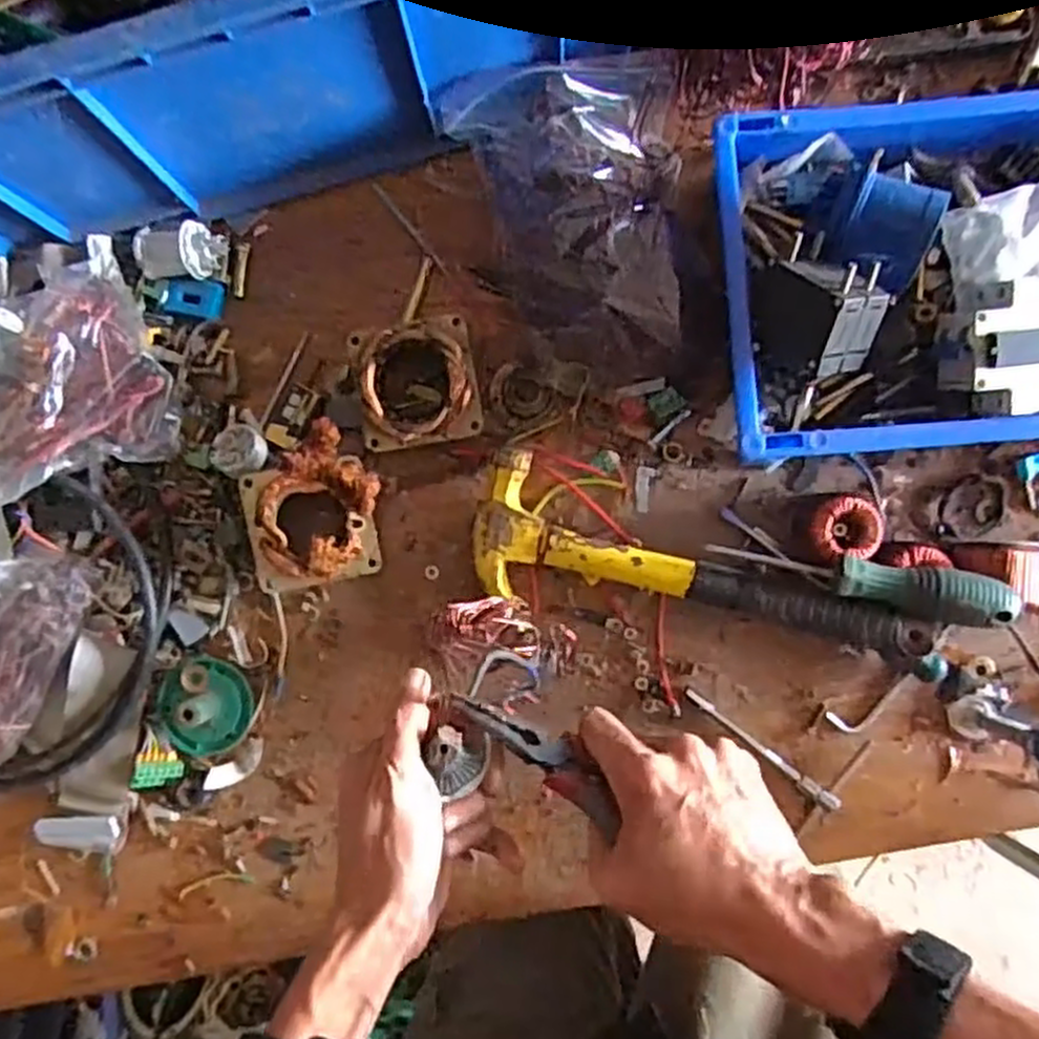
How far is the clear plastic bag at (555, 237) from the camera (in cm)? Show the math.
Edge pixels: (610, 57), (612, 382)
Actual span ≈ 21.6 cm
Apparent span = √((612 - 610)² + (382 - 57)²) = 325 px
Focal length ≈ 810 px
Depth = focal length × actual span / apparent span = 810 × 21.6 / 325 = 53.8 cm
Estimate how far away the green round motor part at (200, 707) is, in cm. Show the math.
Edge pixels: (206, 654), (206, 759)
Actual span ≈ 7.4 cm
Apparent span = 759 - 654 = 105 px
Depth = focal length × actual span / apparent span = 810 × 7.4 / 105 = 57.1 cm
